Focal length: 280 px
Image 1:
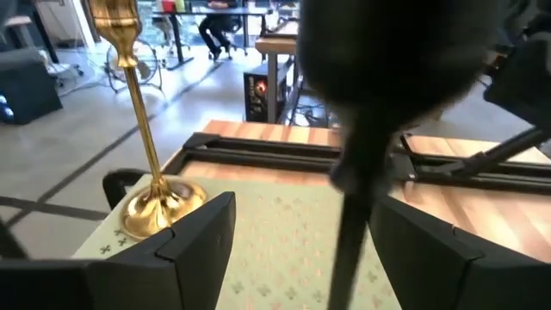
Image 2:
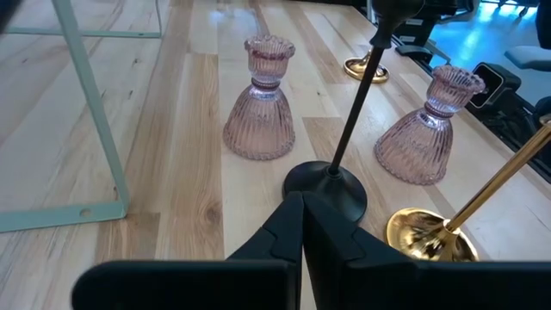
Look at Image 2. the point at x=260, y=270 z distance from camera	0.1 feet
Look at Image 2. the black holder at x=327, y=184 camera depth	0.7 feet
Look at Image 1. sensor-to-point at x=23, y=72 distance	9.0 feet
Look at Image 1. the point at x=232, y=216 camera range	0.3 feet
